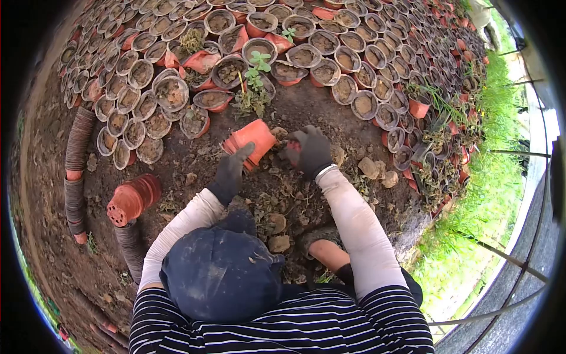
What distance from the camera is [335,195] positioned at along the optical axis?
0.369 metres

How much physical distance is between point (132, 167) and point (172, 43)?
428 mm

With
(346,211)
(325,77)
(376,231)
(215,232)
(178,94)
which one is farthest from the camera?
(325,77)

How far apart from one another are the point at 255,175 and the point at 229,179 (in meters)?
0.190

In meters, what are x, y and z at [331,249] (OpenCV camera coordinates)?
(0.141, 0.214, 0.533)

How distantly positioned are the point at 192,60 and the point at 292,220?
1.849 feet

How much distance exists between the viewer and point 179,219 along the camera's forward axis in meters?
0.296

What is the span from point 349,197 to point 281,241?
0.306 metres

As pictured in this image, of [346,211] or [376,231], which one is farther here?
[346,211]

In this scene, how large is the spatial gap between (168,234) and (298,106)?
49.1cm

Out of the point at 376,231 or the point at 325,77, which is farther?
the point at 325,77

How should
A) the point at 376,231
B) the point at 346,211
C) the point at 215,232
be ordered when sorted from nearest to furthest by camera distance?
the point at 215,232, the point at 376,231, the point at 346,211

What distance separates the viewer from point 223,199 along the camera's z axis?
0.344 m

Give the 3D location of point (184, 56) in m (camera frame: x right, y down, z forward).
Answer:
(-0.309, -0.381, 0.388)

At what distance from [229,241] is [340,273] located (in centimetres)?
44.7

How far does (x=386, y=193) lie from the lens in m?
0.668

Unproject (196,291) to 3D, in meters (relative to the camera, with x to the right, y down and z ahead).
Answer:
(-0.088, 0.108, 0.139)

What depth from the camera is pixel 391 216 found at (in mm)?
636

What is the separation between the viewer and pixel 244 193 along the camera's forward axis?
0.518 meters

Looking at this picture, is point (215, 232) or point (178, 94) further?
point (178, 94)

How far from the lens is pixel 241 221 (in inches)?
11.71

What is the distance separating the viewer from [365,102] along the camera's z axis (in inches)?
21.09

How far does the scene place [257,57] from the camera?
32.5 cm
